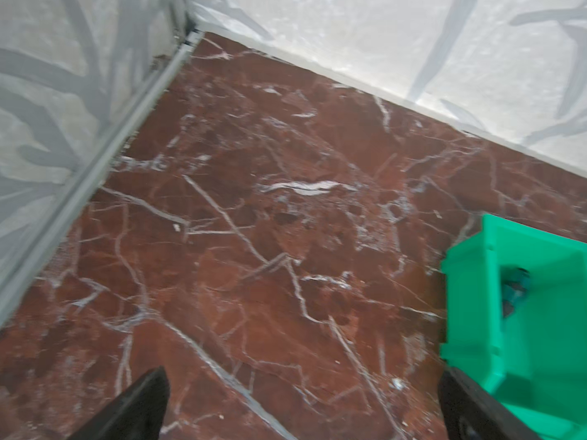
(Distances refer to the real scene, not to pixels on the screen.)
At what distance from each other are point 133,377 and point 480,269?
1.116ft

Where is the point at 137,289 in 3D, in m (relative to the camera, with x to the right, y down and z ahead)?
(-0.155, 0.065, 0.284)

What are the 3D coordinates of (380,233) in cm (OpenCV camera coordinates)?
(10.8, 1.6, 34.3)

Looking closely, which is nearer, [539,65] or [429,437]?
[429,437]

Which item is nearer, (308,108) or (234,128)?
(234,128)

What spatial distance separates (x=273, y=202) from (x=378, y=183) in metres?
0.143

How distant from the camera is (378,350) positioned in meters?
0.289

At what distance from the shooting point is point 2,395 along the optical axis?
0.786 ft

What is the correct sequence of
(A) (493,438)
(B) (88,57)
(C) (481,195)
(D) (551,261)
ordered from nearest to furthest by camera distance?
(A) (493,438)
(D) (551,261)
(B) (88,57)
(C) (481,195)

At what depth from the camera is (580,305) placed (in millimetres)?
263

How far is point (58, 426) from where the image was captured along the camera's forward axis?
0.236m

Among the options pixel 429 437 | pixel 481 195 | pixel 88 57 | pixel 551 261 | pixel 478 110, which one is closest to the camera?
pixel 429 437

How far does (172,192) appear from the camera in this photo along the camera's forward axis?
32.9 cm

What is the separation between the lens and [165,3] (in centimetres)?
43.5

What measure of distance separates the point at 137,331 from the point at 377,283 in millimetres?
252

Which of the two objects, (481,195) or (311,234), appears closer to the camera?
(311,234)

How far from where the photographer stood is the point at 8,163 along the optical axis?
299mm

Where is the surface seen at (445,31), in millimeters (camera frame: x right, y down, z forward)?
(204, -236, 373)

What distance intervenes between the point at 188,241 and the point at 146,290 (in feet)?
0.197

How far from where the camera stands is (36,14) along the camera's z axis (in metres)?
0.284

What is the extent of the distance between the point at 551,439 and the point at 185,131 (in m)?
0.495

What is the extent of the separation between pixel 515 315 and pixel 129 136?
50.2 cm

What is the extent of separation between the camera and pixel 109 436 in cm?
6.9
